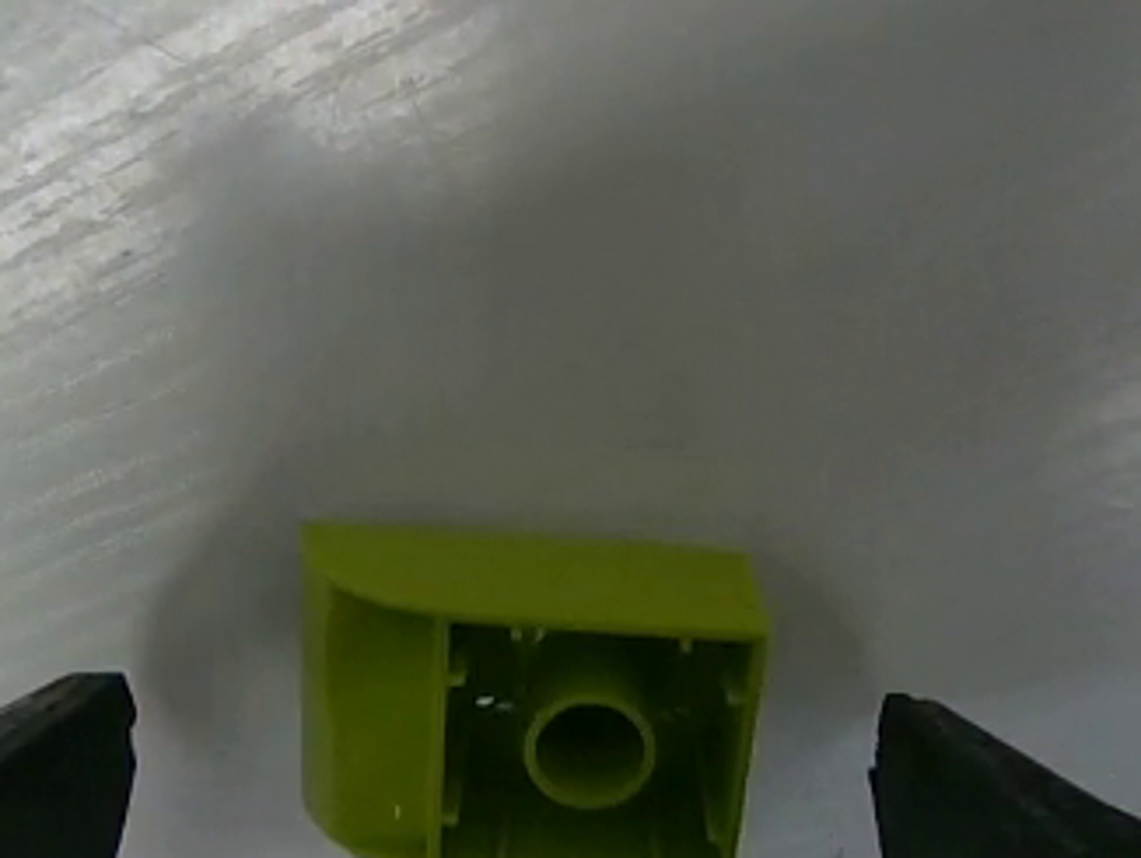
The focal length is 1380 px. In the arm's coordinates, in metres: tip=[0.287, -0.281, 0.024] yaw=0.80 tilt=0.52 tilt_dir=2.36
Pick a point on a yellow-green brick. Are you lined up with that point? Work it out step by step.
Yellow-green brick: pixel (533, 712)
Where the gripper would land: (493, 719)
Error right in the picture ≈ 0.005 m
Error up in the picture ≈ 0.008 m
Picture right, in the arm's axes = (cos(yaw), sin(yaw)) = (cos(0.80), sin(0.80)) = (0.697, 0.717)
Picture up, in the arm's axes = (-sin(yaw), cos(yaw)) = (-0.717, 0.697)
Move = error right × picture right + error up × picture up = 0.005 × (0.697, 0.717) + 0.008 × (-0.717, 0.697) = (-0.002, 0.009) m
Goal = tip + move = (0.287, -0.281) + (-0.002, 0.009) = (0.285, -0.272) m
Length of the move = √((-0.002)² + 0.009²) = 0.009 m
Lined up (within 0.02 m)? 0.009 < 0.02, so yes
